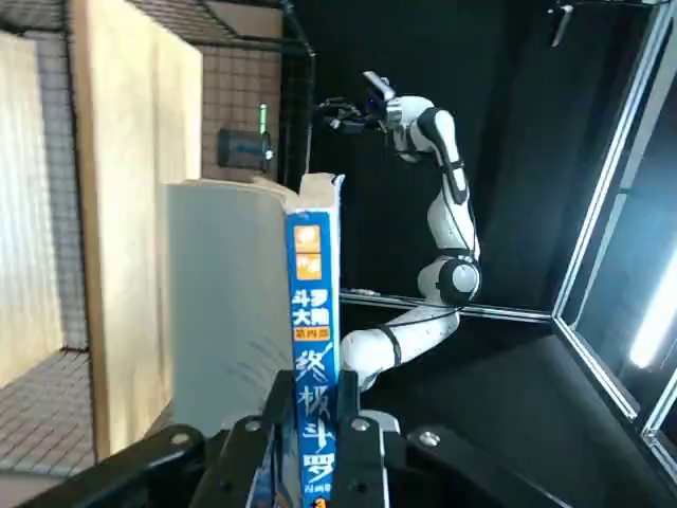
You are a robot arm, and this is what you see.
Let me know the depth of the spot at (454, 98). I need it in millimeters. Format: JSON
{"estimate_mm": 1361}
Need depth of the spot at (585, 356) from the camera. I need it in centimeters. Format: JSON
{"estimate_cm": 139.7}
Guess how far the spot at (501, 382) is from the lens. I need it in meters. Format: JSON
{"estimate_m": 1.323}
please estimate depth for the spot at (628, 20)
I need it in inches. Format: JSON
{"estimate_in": 48.7}
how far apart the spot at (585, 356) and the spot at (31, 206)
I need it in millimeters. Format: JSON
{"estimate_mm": 1569}
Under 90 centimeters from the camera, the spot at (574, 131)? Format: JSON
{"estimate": false}
